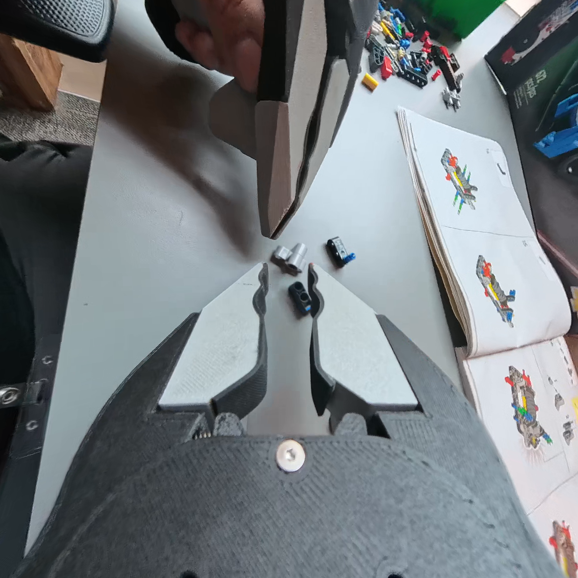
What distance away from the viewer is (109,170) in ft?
0.451

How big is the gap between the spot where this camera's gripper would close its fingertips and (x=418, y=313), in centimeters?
13.1

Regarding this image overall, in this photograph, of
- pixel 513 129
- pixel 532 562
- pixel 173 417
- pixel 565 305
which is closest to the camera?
pixel 532 562

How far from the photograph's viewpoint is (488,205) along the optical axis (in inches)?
11.40

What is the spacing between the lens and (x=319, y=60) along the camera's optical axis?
0.358ft

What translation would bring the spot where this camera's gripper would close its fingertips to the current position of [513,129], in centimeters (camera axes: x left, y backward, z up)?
(-34.6, -22.1, 23.1)

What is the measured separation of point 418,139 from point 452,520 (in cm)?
32.2

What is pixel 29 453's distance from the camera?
162 millimetres

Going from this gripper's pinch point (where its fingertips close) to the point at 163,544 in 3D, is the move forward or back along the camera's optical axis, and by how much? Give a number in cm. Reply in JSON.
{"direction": "back", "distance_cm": 11.4}

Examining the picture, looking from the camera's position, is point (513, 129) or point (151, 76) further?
point (513, 129)

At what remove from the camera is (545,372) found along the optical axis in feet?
0.848

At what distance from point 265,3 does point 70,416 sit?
0.184m

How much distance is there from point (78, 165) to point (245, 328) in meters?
0.297

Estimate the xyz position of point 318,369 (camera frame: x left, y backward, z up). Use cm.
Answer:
(-0.9, -7.3, -2.4)

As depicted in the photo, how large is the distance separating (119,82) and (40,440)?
0.232m

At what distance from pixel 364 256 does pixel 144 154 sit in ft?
0.550

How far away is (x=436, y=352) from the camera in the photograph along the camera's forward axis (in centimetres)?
20.8

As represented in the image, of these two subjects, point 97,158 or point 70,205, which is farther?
point 70,205

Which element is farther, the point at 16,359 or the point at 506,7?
the point at 506,7

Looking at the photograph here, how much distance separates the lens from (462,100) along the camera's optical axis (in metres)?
0.327

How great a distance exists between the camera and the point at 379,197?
0.222m

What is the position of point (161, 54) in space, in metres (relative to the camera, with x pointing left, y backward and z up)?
(0.088, -0.166, 0.161)

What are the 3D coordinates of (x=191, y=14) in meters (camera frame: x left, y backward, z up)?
(0.053, -0.132, 0.149)

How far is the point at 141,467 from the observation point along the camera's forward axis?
51 millimetres

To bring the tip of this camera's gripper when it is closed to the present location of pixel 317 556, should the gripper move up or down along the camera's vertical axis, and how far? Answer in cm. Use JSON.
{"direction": "down", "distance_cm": 5.6}

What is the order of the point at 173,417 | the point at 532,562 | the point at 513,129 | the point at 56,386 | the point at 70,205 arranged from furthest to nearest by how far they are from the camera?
the point at 513,129
the point at 70,205
the point at 56,386
the point at 173,417
the point at 532,562

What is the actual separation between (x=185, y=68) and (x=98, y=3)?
82 millimetres
